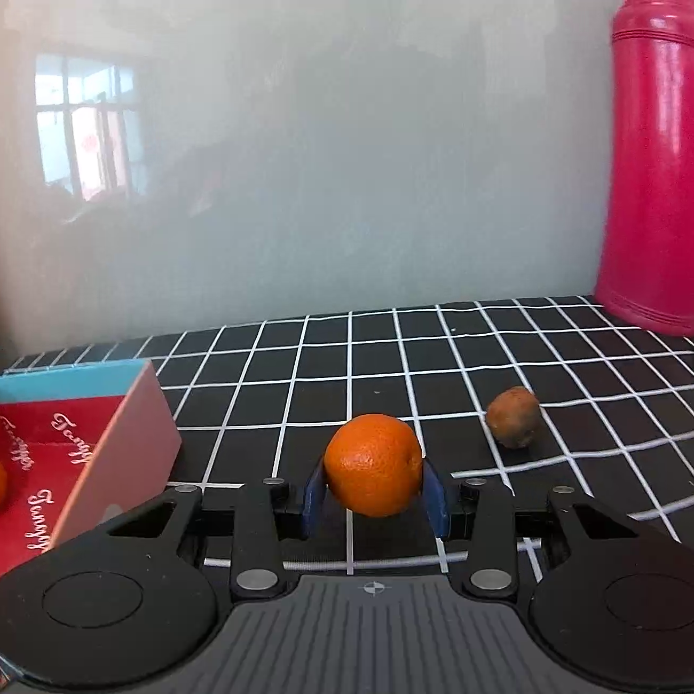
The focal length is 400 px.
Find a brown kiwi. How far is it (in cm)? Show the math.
Pixel: (512, 417)
Edge pixels: (490, 432), (540, 405)
Apparent size = √((540 - 490)² + (432 - 405)²) = 57 px
True size ≈ 2.9 cm
Distance = focal length · true size / apparent size = 400 · 2.9 / 57 = 20.4 cm
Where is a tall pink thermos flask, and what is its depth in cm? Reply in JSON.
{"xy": [673, 176], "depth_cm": 23.7}
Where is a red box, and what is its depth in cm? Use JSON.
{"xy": [123, 427], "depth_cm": 15.0}
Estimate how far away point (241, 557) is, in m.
0.07
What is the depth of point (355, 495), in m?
0.13
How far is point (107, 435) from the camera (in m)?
0.14
